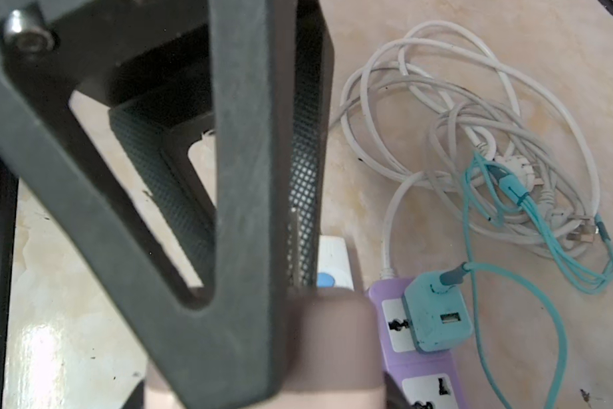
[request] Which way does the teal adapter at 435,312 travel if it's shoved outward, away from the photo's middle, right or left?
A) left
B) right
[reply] B)
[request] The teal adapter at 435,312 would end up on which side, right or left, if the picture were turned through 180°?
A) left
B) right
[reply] A)
